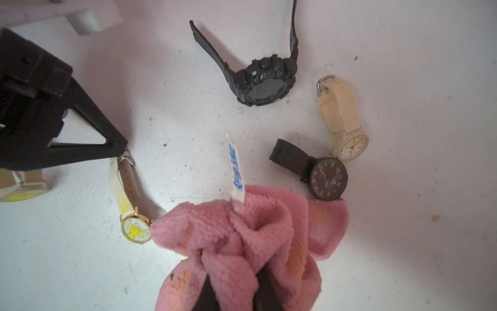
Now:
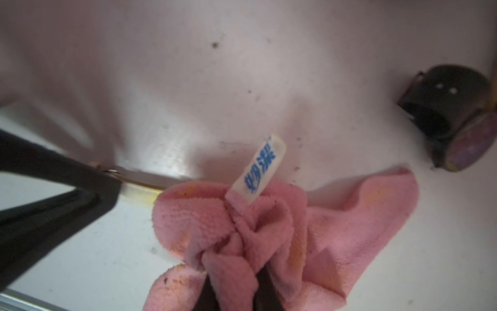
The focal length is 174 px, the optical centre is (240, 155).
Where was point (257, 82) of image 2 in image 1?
[190, 160]
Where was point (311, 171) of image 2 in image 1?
hidden
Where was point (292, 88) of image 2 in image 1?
[211, 161]
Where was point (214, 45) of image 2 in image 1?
[166, 145]
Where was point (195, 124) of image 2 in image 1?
[157, 188]
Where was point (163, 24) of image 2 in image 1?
[141, 140]
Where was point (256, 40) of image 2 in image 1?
[187, 140]
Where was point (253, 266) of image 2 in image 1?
on the gripper
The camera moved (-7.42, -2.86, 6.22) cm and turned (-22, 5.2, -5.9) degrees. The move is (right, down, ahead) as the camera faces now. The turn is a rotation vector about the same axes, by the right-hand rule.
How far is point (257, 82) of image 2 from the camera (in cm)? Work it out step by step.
Match in image 1: (190, 160)
Lens distortion: small
Corrected for the turn = (190, 160) rotated by (22, -5.2, 5.9) degrees = (171, 83)
Parallax in x = 171 - 257 = -86 px
Pixels from centre = 171 - 240 = -69 px
Depth = (focal length * move right - pixels from centre * move ahead) / parallax = (174 * (-7.42) - (-69) * 6.22) / (-86) = (-1291.08 - (-429.18)) / (-86) = -861.9 / (-86) = 10.0 cm
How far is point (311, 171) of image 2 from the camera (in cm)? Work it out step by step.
Match in image 1: hidden, so can't triangulate
Depth by eye ~ 12.3 cm
